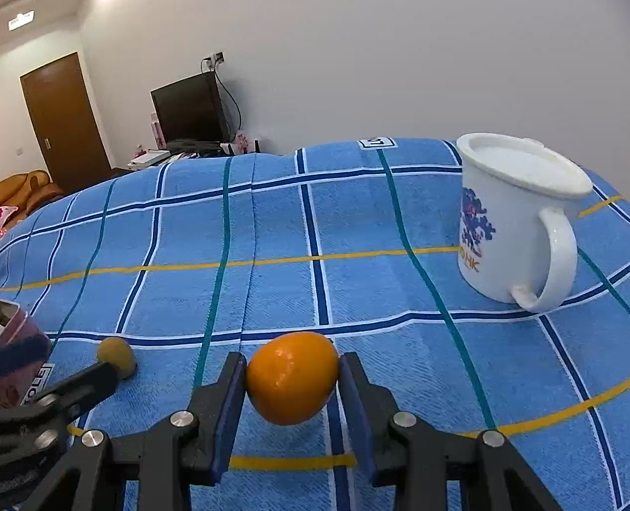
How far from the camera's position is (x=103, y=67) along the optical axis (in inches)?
91.44

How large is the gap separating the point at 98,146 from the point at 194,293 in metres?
4.466

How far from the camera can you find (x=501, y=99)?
0.790 metres

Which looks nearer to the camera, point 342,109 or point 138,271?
point 138,271

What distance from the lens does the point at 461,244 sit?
0.206 metres

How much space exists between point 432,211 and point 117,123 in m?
3.800

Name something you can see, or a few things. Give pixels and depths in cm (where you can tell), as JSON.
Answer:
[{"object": "orange", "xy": [292, 376], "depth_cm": 10.1}, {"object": "tin", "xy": [3, 317]}]

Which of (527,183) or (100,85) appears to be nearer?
(527,183)

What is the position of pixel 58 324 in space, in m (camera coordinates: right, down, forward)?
(-0.235, 0.059, 0.202)

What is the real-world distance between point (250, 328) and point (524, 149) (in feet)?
0.765

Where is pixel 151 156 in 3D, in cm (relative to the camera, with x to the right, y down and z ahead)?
(-120.3, -77.8, 197.5)

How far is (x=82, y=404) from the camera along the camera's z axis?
0.092 m

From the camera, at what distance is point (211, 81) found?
140.2 cm

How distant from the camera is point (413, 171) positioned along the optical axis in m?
0.264

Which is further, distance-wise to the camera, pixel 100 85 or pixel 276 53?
pixel 100 85

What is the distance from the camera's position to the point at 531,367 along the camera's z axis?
5.48 inches

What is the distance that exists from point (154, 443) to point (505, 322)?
0.659 feet

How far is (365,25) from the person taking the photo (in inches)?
36.27
